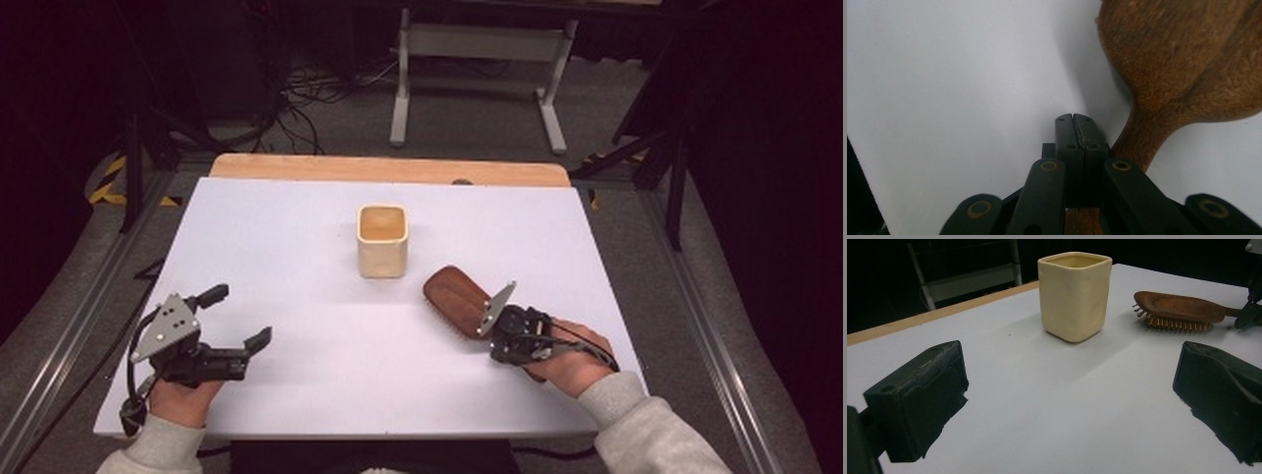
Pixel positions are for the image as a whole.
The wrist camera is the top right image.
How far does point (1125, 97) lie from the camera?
0.373ft

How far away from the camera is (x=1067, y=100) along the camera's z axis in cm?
11.3

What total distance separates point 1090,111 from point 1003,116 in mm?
47

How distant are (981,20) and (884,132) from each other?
0.254 feet

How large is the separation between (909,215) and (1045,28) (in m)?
0.123

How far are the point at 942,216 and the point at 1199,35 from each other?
0.459 ft

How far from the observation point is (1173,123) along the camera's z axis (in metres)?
0.076

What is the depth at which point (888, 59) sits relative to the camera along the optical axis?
10.9 centimetres

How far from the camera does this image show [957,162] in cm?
11.3

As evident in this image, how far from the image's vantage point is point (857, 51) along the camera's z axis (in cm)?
10.8

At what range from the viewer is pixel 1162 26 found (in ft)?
0.207

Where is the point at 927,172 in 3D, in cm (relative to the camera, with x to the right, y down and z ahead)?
(-6.8, 2.9, 11.3)

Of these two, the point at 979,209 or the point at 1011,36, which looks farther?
the point at 1011,36

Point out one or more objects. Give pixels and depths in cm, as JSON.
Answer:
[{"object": "brown handle", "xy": [1139, 137], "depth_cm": 8.3}]

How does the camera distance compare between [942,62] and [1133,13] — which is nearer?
[1133,13]

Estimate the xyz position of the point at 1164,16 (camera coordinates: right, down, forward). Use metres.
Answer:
(0.032, -0.029, 0.062)

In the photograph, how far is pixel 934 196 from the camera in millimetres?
114
